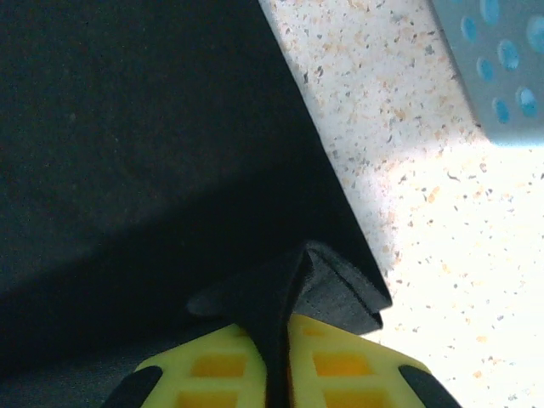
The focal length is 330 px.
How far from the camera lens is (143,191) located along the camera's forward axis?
0.536ft

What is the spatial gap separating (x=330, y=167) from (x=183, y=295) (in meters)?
0.095

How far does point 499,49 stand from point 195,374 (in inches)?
4.96

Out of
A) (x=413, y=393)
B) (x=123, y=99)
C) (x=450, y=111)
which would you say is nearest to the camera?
(x=413, y=393)

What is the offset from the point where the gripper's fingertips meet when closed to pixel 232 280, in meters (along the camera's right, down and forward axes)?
(-0.020, -0.001, 0.060)

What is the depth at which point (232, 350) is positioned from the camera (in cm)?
7.0

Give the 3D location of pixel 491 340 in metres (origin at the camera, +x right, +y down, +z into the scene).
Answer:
(0.097, 0.059, 0.147)

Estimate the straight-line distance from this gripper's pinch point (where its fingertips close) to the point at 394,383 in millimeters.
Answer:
41

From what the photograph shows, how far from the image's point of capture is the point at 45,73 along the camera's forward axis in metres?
0.164

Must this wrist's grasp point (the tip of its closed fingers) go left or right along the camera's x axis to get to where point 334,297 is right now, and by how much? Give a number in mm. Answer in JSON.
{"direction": "right", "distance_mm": 26}

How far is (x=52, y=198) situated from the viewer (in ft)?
0.562

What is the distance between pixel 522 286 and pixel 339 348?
118 mm

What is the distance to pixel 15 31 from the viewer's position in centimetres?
16.4

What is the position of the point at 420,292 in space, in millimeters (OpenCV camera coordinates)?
(66, 38, 149)

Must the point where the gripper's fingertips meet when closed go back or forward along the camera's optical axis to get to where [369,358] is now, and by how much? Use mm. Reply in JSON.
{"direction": "back", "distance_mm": 26}

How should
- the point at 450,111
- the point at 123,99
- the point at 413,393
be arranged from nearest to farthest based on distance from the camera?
the point at 413,393
the point at 450,111
the point at 123,99

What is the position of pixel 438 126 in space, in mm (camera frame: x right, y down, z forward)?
(70, -34, 139)

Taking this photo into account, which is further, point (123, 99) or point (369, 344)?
point (123, 99)

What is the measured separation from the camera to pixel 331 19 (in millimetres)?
141

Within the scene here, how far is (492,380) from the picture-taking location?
14.9 centimetres

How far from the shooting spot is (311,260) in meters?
0.143

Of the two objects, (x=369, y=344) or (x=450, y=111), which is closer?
(x=369, y=344)

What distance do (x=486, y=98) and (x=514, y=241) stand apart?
6.3 cm

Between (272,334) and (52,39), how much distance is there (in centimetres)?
17.8

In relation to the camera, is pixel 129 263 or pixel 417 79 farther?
pixel 129 263

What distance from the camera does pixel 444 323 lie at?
0.489ft

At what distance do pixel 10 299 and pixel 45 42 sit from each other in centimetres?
13.7
